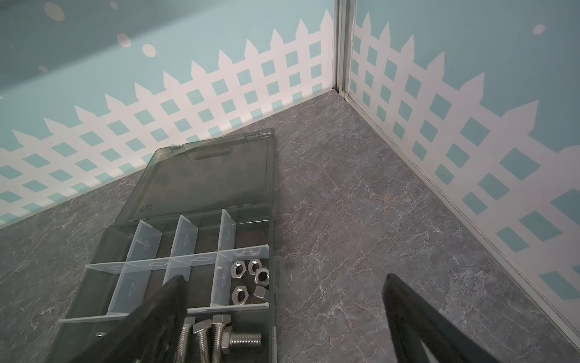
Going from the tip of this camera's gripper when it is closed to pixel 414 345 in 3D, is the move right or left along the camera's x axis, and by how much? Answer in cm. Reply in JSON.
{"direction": "right", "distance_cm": 5.1}

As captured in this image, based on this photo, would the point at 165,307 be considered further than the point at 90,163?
No

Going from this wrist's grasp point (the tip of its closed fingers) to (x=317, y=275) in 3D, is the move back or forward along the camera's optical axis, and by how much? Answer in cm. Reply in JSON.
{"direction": "forward", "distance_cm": 20.6}

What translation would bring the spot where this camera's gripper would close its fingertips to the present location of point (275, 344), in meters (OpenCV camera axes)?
(-0.011, 0.139, 0.146)

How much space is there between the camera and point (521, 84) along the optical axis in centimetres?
21.8

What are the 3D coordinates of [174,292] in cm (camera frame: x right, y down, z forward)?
(-4.5, 4.6, 8.4)

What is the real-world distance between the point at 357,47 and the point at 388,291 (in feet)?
1.653

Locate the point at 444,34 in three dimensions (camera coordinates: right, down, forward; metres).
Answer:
(0.215, -0.175, 0.273)

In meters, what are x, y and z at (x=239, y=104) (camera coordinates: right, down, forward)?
(-0.117, -0.164, 0.519)

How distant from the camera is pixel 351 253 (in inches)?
12.18

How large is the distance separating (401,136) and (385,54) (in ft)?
0.518

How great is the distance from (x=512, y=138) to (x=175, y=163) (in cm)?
58.1

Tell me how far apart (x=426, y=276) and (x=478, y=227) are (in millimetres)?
148

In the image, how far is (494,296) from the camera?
0.829 ft

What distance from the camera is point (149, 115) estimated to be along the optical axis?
46.0cm

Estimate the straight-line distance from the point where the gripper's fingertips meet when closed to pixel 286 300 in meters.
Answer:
0.229

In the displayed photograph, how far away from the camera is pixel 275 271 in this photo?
0.279 meters

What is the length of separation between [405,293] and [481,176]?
1.082 feet

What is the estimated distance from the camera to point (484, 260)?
0.902ft

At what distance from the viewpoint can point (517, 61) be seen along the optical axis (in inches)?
8.44

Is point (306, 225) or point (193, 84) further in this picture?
point (193, 84)

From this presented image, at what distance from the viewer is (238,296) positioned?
30.2 centimetres

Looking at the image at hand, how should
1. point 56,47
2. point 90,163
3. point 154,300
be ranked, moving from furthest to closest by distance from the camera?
point 90,163
point 56,47
point 154,300

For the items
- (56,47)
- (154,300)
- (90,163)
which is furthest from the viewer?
(90,163)

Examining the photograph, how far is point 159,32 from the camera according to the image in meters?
0.371

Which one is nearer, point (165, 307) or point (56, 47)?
point (165, 307)

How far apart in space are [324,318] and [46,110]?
1.972 feet
